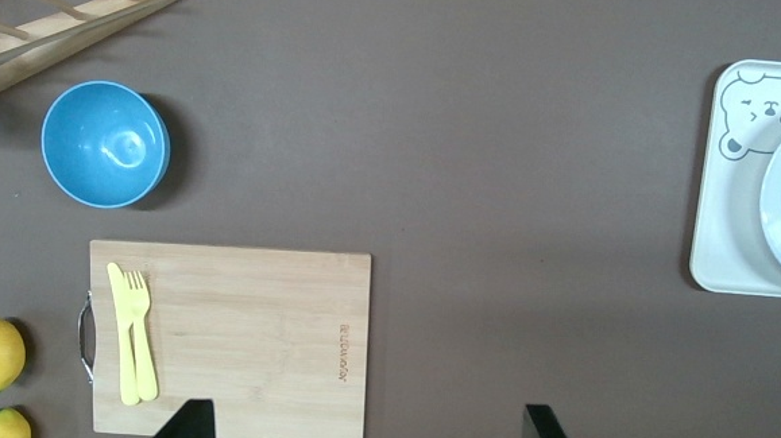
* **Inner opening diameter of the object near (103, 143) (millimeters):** 122 millimeters
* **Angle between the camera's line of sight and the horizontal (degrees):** 85°
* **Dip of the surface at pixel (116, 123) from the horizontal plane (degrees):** 19°
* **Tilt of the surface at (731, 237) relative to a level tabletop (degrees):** 2°
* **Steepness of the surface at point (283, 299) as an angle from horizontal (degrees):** 1°
